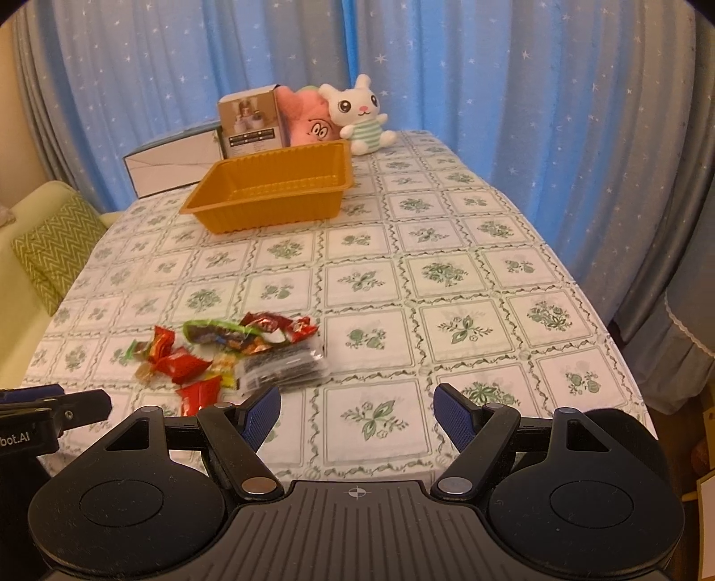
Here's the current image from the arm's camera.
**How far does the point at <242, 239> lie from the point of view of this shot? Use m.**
0.493 m from the camera.

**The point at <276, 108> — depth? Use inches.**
Roughly 24.8 in.

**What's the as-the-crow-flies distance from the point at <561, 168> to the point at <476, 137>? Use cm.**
30.6 cm or so.

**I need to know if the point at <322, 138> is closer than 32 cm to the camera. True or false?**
False

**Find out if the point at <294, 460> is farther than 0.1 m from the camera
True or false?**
True

